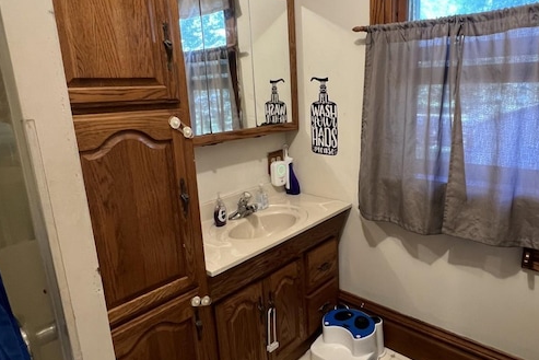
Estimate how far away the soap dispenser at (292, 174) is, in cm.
220.3
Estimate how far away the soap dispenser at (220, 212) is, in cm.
182.9
